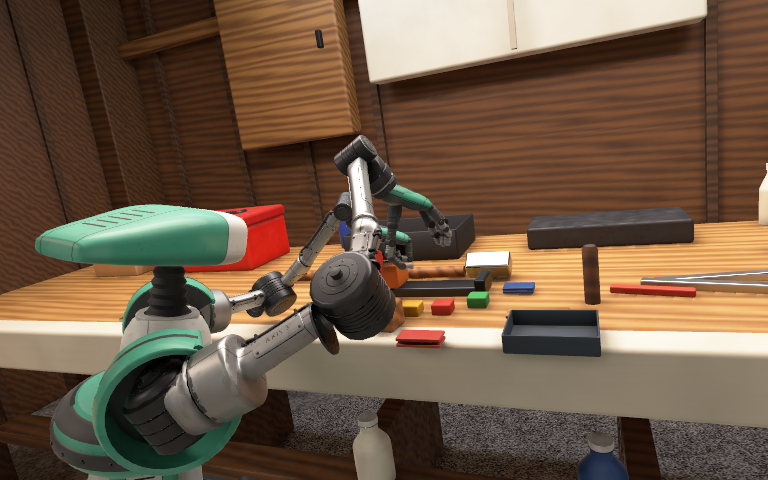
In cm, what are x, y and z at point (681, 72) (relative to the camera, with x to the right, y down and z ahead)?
(151.7, -85.4, 248.8)

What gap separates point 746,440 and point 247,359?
2216 mm

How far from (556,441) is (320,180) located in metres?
2.173

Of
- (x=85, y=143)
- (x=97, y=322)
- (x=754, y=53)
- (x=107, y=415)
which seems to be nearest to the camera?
(x=107, y=415)

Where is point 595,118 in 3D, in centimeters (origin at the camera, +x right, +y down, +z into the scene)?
(116.2, -66.8, 268.2)

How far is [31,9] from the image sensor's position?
326.2cm

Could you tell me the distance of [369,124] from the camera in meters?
3.172

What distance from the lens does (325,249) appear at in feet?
7.298

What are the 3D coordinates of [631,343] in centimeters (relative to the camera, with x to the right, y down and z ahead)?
(47.6, 19.9, 93.9)

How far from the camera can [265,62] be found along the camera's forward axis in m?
3.096

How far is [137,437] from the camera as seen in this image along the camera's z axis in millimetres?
710

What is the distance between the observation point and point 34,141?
3234 mm

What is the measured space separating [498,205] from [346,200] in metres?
1.994

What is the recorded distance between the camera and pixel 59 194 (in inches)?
131.95

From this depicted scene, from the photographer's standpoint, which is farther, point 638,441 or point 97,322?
point 97,322

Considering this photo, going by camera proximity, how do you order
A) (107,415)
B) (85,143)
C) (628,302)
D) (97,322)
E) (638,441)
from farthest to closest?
1. (85,143)
2. (97,322)
3. (638,441)
4. (628,302)
5. (107,415)

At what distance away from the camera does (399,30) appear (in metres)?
2.741

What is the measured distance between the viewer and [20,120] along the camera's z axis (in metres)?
3.160

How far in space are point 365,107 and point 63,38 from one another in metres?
2.243

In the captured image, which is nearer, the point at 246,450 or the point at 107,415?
the point at 107,415

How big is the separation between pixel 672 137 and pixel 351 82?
5.993ft

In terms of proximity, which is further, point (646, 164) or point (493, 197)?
point (493, 197)

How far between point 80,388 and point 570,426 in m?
2.039
